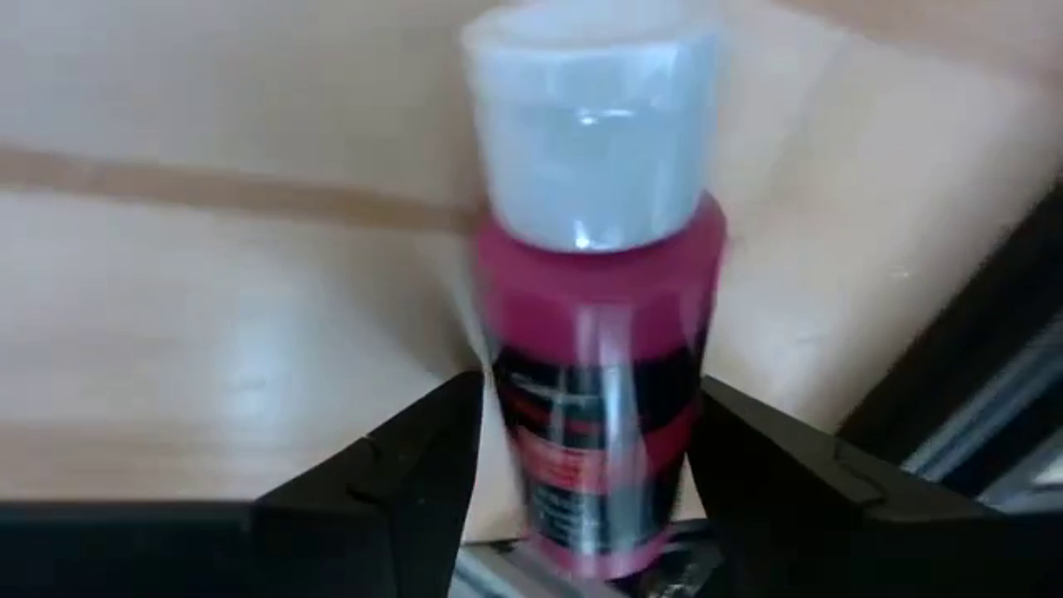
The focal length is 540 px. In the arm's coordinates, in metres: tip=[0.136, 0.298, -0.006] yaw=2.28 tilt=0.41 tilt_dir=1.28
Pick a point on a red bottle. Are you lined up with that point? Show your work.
Red bottle: pixel (600, 333)
Spot straight below the gripper: (584, 393)
Gap right in the picture ≈ -0.006 m, ignoring height (the point only appears right of the landing spot because of the viewpoint)
Gap up in the picture ≈ 0.035 m
Picture right, in the arm's axes = (cos(yaw), sin(yaw)) = (cos(2.28), sin(2.28)) = (-0.651, 0.759)
Picture up, in the arm's axes = (-sin(yaw), cos(yaw)) = (-0.759, -0.651)
Move = gap right × picture right + gap up × picture up = -0.006 × (-0.651, 0.759) + 0.035 × (-0.759, -0.651) = (-0.023, -0.027) m
Target = tip + move = (0.136, 0.298) + (-0.023, -0.027) = (0.113, 0.271) m
Length of the move = √((-0.023)² + (-0.027)²) = 0.035 m
Lined up (within 0.02 m)? 0.035 ≥ 0.02, so no
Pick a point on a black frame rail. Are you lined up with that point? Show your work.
Black frame rail: pixel (980, 382)
Spot straight below the gripper: (584, 393)
Gap right in the picture ≈ 0.102 m
Gap up in the picture ≈ -0.015 m, ignoring height (the point only appears above the landing spot because of the viewpoint)
Picture right, in the arm's axes = (cos(yaw), sin(yaw)) = (cos(2.28), sin(2.28)) = (-0.651, 0.759)
Picture up, in the arm's axes = (-sin(yaw), cos(yaw)) = (-0.759, -0.651)
Move = gap right × picture right + gap up × picture up = 0.102 × (-0.651, 0.759) + (-0.015) × (-0.759, -0.651) = (-0.055, 0.087) m
Target = tip + move = (0.136, 0.298) + (-0.055, 0.087) = (0.081, 0.385) m
Length of the move = √((-0.055)² + 0.087²) = 0.103 m
Lined up (within 0.02 m)? 0.103 ≥ 0.02, so no
